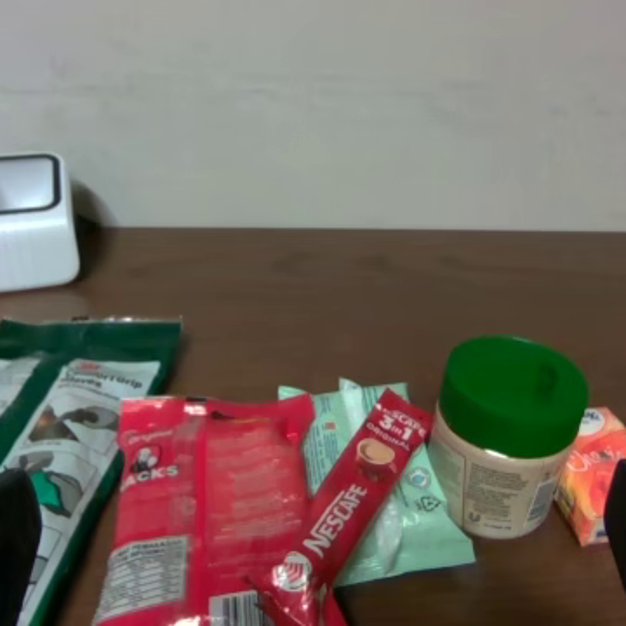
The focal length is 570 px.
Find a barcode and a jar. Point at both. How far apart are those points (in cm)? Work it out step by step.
Barcode: pixel (545, 494), depth ~ 26.9 cm
Jar: pixel (513, 399), depth ~ 25.0 cm
Gap in the image plane ~ 5.4 cm
Depth gap = 26.9 - 25.0 = 1.9 cm
Distance = sqrt(gap in the image plane**2 + depth gap**2) = sqrt(5.4**2 + 1.9**2) = 5.7 cm
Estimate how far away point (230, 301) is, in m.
0.48
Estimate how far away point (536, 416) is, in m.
0.24
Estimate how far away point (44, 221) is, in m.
0.46
